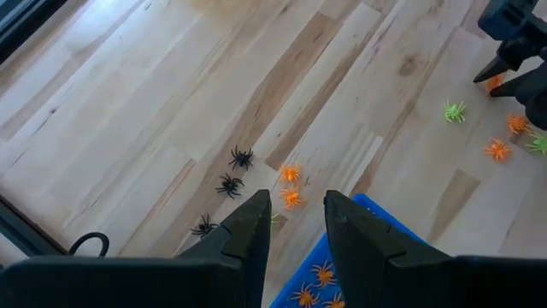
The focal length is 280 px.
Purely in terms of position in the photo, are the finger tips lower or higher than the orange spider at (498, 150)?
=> lower
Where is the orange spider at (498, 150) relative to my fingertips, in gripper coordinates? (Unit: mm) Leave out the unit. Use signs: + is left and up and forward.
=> [-272, -56, 233]
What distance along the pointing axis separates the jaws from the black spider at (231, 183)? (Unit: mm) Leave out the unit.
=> 213
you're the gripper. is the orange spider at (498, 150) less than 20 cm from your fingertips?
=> no
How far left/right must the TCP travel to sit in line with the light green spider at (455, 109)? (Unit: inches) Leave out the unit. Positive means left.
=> -8.8
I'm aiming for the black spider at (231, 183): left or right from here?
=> left
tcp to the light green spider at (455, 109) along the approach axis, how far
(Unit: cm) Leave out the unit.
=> 26.3
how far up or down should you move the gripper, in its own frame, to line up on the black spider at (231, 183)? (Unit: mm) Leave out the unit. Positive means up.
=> -93
